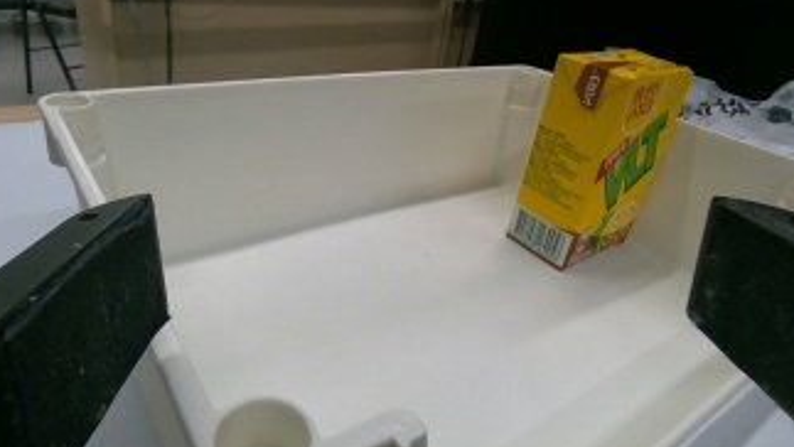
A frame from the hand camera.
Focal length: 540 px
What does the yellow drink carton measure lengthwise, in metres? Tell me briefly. Estimated 0.119 meters.
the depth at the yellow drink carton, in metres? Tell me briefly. I'd say 0.246 meters.
